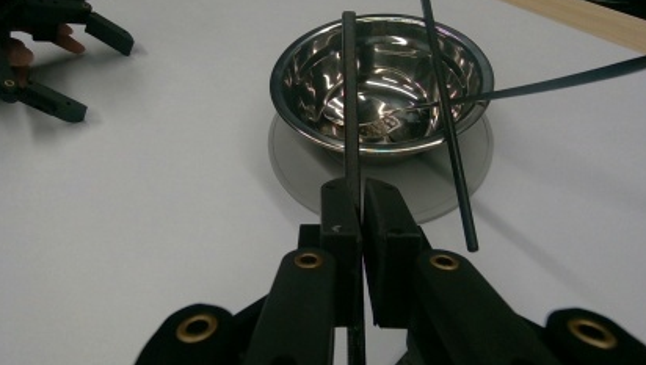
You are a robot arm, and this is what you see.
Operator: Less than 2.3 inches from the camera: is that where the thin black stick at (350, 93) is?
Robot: No.
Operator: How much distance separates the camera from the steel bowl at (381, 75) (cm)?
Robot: 26.1 centimeters.
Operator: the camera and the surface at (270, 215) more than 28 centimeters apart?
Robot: No.
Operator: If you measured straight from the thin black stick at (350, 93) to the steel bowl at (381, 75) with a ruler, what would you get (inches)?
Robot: 5.6 inches.
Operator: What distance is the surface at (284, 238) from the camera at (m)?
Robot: 0.210 meters.
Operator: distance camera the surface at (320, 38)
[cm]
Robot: 24.8 centimeters.
